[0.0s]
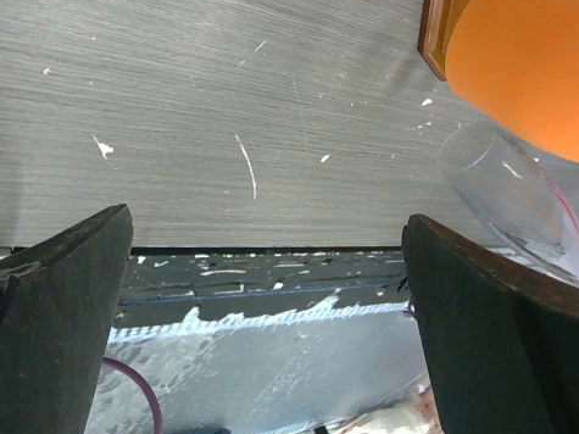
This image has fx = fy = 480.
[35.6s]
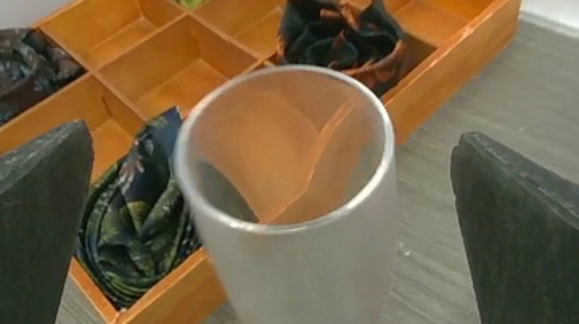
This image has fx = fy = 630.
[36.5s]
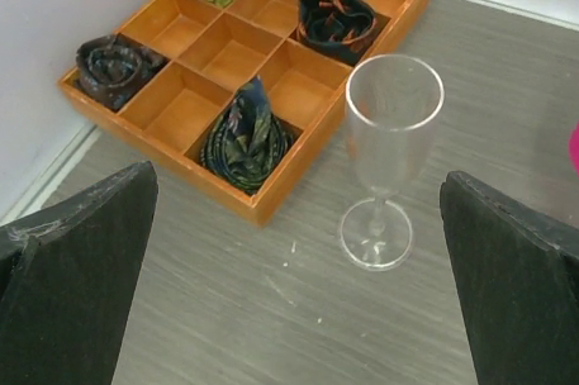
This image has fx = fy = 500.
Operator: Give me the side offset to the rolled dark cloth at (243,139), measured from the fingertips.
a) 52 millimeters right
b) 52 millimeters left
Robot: b
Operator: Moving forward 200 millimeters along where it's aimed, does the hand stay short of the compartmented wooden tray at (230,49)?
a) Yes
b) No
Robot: a
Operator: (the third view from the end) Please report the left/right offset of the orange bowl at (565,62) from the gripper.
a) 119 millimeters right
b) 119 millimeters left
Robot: a
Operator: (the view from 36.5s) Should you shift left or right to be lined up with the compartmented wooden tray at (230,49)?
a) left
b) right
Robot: a
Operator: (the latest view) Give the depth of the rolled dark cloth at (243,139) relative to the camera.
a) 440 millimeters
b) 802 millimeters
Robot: a
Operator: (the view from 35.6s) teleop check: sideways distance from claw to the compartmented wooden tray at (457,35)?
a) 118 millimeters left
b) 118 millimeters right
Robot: b
